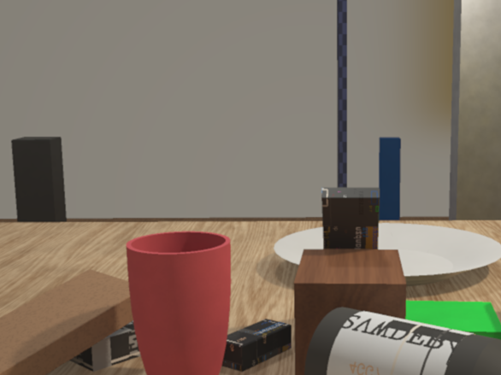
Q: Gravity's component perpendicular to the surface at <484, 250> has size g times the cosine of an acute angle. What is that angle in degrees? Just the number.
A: 24
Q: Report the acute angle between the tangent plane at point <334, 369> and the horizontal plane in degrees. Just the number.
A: 75
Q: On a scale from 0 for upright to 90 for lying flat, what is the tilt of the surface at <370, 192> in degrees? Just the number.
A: 59
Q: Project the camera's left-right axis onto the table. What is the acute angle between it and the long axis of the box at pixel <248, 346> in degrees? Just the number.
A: 50
